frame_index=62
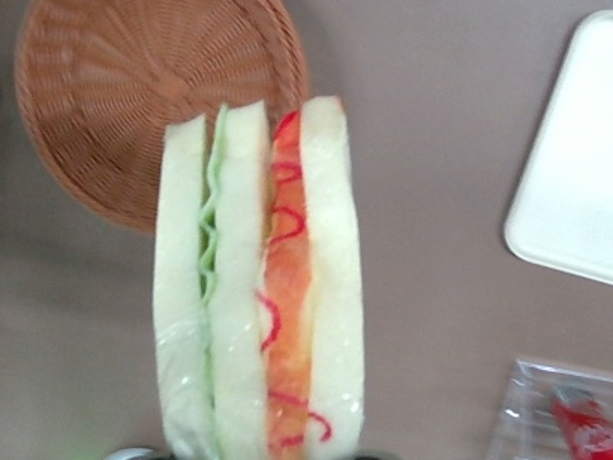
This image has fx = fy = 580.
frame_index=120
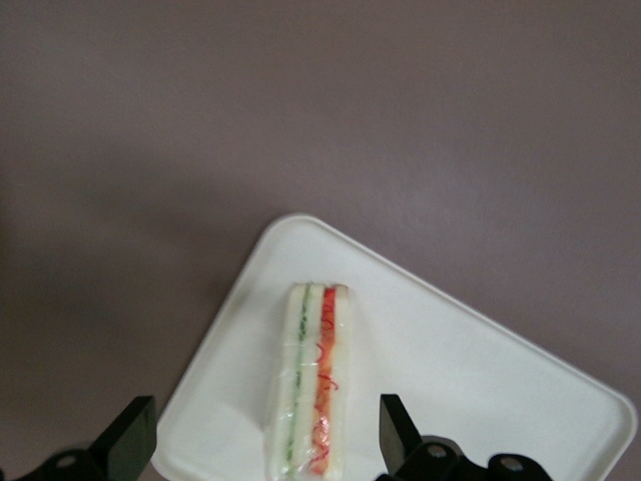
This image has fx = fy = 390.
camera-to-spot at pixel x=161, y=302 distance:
12.6in
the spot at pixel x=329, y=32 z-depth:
11.8in
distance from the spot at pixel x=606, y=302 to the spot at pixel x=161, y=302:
14.7in
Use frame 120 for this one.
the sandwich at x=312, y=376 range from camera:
11.4in
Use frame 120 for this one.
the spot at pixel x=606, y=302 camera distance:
12.9in
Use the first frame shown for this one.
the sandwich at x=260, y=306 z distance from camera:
4.7in
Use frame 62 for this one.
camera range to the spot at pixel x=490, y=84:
22.5in
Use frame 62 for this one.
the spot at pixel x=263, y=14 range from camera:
21.2in
